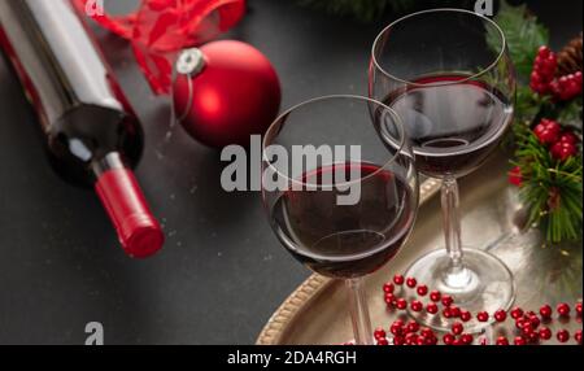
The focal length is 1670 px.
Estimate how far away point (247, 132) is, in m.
1.130
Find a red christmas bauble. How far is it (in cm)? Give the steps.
Pixel: (226, 92)
Edges: (175, 79), (279, 107)
Size in pixels = √((279 - 175)² + (107 - 79)²) = 108 px
Physical size ≈ 7.2 cm
Distance from the camera = focal length × physical size / size in pixels = 1670 × 7.2 / 108 = 111.3 cm
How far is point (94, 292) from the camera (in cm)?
106.8
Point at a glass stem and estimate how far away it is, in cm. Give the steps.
Pixel: (453, 234)
Edges: (448, 178), (457, 286)
Size in pixels = √((457 - 448)² + (286 - 178)²) = 108 px
Physical size ≈ 6.7 cm
Distance from the camera = focal length × physical size / size in pixels = 1670 × 6.7 / 108 = 103.6 cm
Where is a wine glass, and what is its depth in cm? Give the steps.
Pixel: (449, 134)
Edges: (436, 9), (473, 331)
Size in pixels = √((473 - 436)² + (331 - 9)²) = 324 px
Physical size ≈ 19.0 cm
Distance from the camera = focal length × physical size / size in pixels = 1670 × 19.0 / 324 = 97.9 cm
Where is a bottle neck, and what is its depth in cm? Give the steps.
Pixel: (126, 206)
Edges: (104, 157), (149, 254)
Size in pixels = √((149 - 104)² + (254 - 157)²) = 107 px
Physical size ≈ 6.6 cm
Distance from the camera = focal length × physical size / size in pixels = 1670 × 6.6 / 107 = 103.0 cm
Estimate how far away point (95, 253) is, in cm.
109.0
